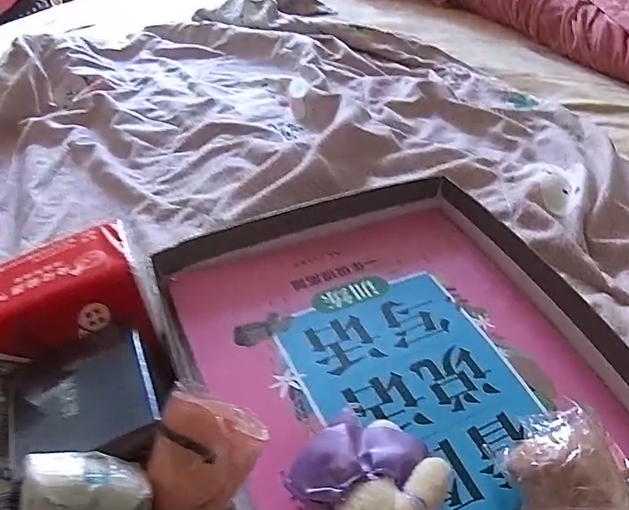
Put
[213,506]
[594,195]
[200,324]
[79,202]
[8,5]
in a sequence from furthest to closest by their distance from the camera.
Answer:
[8,5]
[79,202]
[594,195]
[200,324]
[213,506]

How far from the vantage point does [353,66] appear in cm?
67.9

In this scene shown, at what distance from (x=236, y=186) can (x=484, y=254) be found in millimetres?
197

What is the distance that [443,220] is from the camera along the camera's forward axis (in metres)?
0.394

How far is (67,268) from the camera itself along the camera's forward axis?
26.2cm

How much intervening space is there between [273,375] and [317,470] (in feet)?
0.279

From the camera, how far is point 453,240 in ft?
1.243

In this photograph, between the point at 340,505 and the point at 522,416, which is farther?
the point at 522,416

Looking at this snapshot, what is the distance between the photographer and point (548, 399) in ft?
0.885

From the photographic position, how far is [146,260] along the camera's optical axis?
327 millimetres

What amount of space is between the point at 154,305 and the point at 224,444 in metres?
0.112

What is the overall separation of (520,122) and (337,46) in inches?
10.96

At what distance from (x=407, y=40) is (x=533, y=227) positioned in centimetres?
44.7

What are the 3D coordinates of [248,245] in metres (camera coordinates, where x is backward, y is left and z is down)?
(-0.362, 0.044, -0.007)

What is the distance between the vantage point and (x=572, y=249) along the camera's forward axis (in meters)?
0.350

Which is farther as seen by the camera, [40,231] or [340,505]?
[40,231]

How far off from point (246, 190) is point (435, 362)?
0.210m

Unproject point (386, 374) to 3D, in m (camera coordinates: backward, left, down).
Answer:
(-0.286, -0.040, 0.065)

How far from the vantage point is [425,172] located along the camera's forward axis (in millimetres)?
441

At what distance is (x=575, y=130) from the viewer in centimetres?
50.0

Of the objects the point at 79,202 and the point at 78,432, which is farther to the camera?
the point at 79,202

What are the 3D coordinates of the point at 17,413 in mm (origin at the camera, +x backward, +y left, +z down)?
(-215, 141, 70)

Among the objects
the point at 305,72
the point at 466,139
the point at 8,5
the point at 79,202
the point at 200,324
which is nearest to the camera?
the point at 200,324
